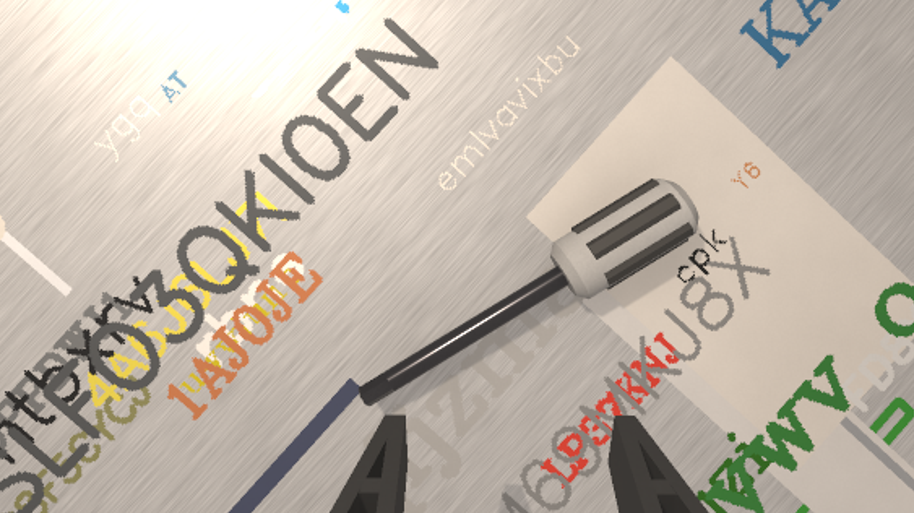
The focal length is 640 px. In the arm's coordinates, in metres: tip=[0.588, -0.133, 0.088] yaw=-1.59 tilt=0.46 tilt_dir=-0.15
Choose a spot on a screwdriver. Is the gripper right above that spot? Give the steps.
Screwdriver: at (578, 267)
Spot straight below the gripper: (478, 346)
Error right in the image: about 0.029 m
Error up in the image: about 0.030 m
Image right, in the arm's axes = (cos(yaw), sin(yaw)) = (cos(-1.59), sin(-1.59)) = (-0.019, -1.000)
Image up, in the arm's axes = (-sin(yaw), cos(yaw)) = (1.000, -0.019)
Move = error right * image right + error up * image up = 0.029 * (-0.019, -1.000) + 0.030 * (1.000, -0.019) = (0.029, -0.030) m
Goal = tip + move = (0.588, -0.133) + (0.029, -0.030) = (0.617, -0.163) m
Length of the move = sqrt(0.029^2 + (-0.030)^2) = 0.042 m
Lined up (within 0.02 m)? 0.042 >= 0.02, so no
